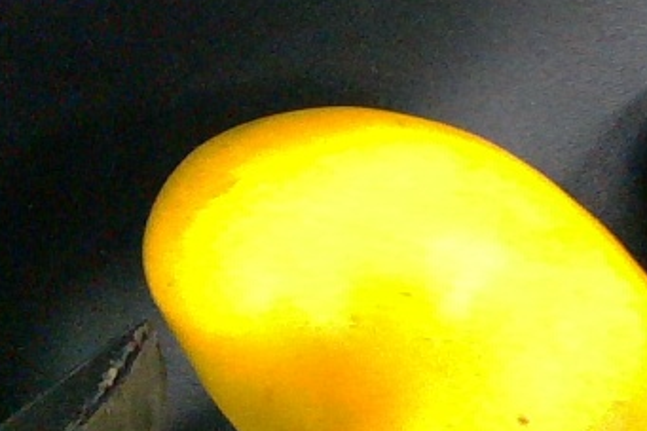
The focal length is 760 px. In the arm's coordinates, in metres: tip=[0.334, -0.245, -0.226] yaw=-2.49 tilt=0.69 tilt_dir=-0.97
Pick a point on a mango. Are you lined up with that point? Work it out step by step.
Mango: at (452, 409)
Going straight down, the gripper lands at: (454, 338)
Gap right in the image ≈ -0.002 m
Gap up in the image ≈ -0.007 m
Image right, in the arm's axes = (cos(yaw), sin(yaw)) = (cos(-2.49), sin(-2.49)) = (-0.795, -0.606)
Image up, in the arm's axes = (-sin(yaw), cos(yaw)) = (0.606, -0.795)
Move = gap right × image right + gap up × image up = -0.002 × (-0.795, -0.606) + (-0.007) × (0.606, -0.795) = (-0.003, 0.007) m
Goal = tip + move = (0.334, -0.245) + (-0.003, 0.007) = (0.331, -0.238) m
Distance to move = √((-0.003)² + 0.007²) = 0.008 m
Lined up (within 0.02 m)? 0.008 < 0.02, so yes
